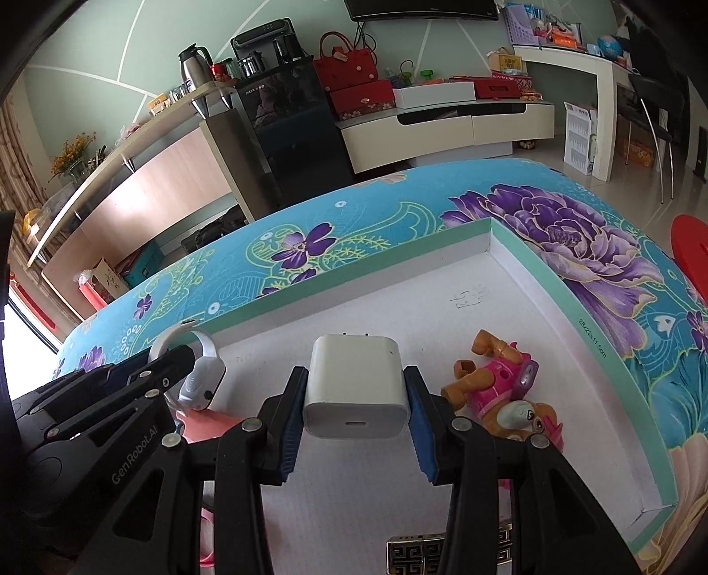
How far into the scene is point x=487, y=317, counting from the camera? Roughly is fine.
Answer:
16 centimetres
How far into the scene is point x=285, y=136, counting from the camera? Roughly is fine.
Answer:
93 centimetres
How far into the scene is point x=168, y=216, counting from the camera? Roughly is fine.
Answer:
117 centimetres
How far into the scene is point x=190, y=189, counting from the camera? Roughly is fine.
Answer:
112 centimetres
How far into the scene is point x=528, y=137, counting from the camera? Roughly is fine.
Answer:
109 centimetres
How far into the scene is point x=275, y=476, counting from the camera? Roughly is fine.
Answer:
6 centimetres
